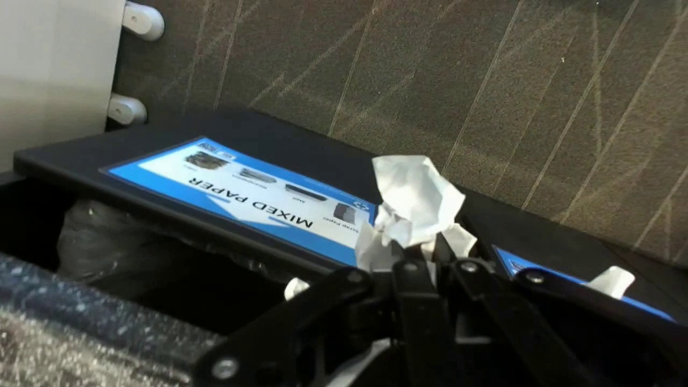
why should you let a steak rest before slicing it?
resting helps the meat hold on to its juices, so less runs out when you cut it.
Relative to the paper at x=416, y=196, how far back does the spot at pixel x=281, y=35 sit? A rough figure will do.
32 inches
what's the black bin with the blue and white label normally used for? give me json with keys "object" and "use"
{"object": "black bin with a blue and white label", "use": "collecting mixed paper for recycling"}
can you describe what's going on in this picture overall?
a black gripper is over a dark bin setup, with crumpled white paper at its fingers. a blue and white label is stuck on the black surface, and there's a dark opening with what looks like a plastic liner. a brown-grey patterned surface with pale streaks fills the background, and part of a speckled dark surface shows at the bottom left.
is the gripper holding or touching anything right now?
yeah, it looks like it's got some crumpled white paper at its fingers.
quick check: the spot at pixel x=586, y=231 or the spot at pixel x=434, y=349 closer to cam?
the spot at pixel x=434, y=349
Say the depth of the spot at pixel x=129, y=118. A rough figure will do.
42 inches
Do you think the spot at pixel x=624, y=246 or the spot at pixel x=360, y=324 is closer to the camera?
the spot at pixel x=360, y=324
